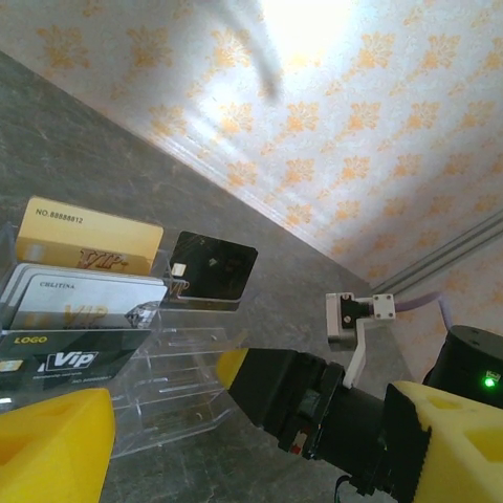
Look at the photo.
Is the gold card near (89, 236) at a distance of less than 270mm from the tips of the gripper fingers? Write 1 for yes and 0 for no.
1
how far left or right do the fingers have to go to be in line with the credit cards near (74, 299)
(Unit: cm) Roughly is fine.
left: 9cm
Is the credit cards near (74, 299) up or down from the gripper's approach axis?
down
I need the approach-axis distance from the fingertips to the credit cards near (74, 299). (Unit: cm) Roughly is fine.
11cm
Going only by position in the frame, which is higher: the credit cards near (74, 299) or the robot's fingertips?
the credit cards near (74, 299)
